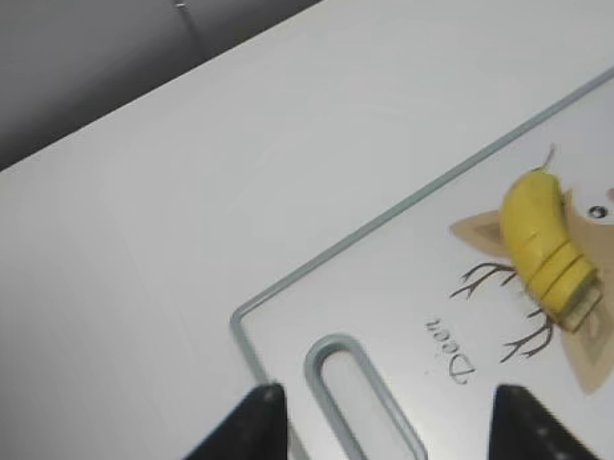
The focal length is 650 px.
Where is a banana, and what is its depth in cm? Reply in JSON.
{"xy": [561, 279], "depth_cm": 36.9}
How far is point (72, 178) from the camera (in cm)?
52.8
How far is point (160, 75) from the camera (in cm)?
58.5
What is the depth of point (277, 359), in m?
0.411
